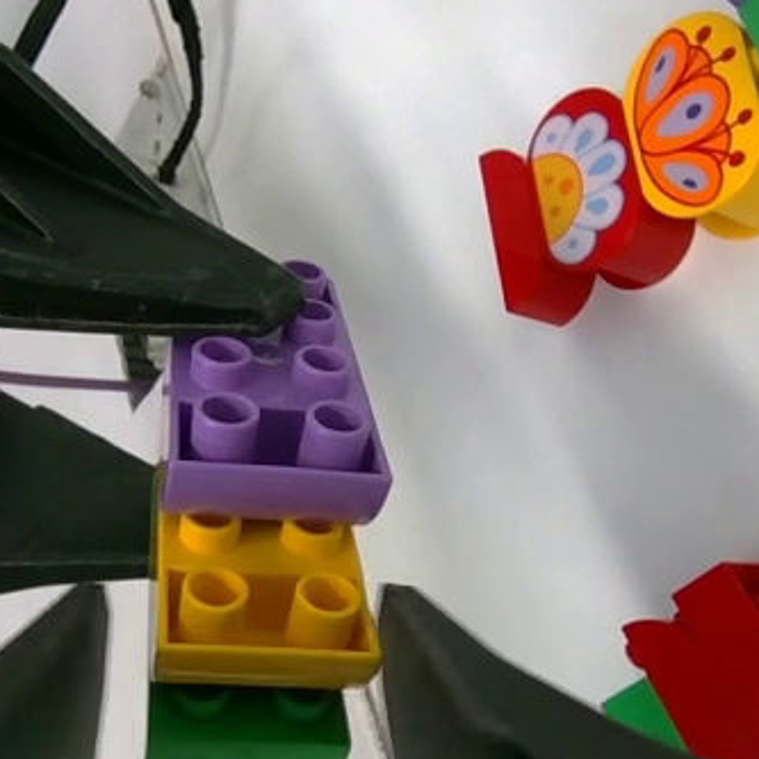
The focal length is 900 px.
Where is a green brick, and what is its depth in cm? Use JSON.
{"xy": [208, 728], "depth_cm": 13.5}
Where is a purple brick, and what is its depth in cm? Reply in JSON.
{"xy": [274, 431], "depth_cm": 13.3}
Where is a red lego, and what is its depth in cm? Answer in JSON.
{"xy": [755, 687], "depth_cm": 23.7}
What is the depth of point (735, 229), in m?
0.28
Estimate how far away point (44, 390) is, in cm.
73.1
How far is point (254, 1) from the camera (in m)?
0.53
